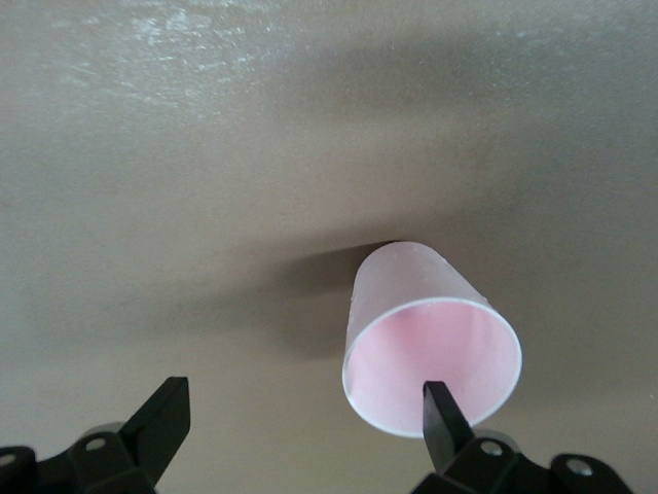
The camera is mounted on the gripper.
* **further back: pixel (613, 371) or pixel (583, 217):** pixel (613, 371)
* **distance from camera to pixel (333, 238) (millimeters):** 234
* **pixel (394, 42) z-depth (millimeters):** 192
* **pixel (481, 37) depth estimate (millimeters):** 192
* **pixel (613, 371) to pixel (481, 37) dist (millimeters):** 242
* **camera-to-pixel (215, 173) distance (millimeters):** 217
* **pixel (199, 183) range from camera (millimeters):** 220
